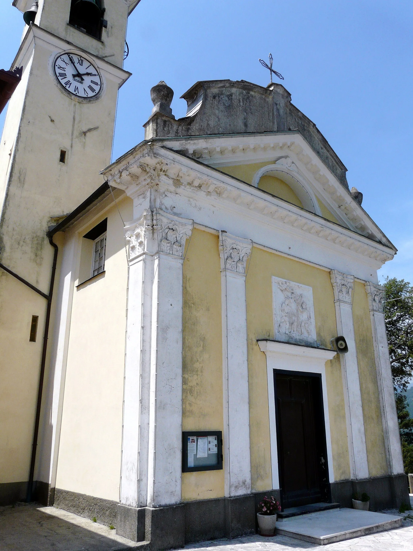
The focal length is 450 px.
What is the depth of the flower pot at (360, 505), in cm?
909.4
